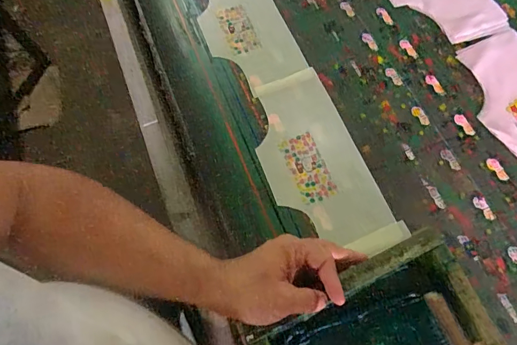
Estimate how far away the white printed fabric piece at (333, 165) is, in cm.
55.2
